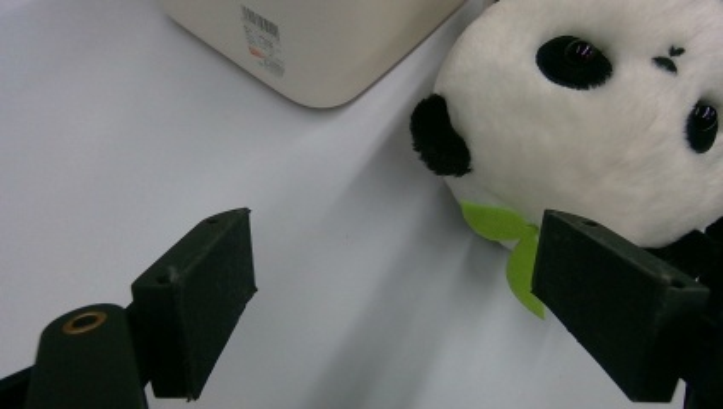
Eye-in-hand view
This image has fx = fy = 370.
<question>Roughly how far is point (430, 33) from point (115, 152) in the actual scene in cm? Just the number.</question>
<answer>22.4</answer>
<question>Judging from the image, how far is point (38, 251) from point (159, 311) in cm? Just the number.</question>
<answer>16.9</answer>
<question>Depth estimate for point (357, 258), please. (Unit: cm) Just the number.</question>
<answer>19.6</answer>
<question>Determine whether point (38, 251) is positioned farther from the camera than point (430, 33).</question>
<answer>No</answer>
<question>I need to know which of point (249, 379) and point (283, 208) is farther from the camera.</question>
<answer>point (283, 208)</answer>
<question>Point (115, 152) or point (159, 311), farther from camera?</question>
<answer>point (115, 152)</answer>
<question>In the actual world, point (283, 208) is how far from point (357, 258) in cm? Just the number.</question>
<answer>4.9</answer>
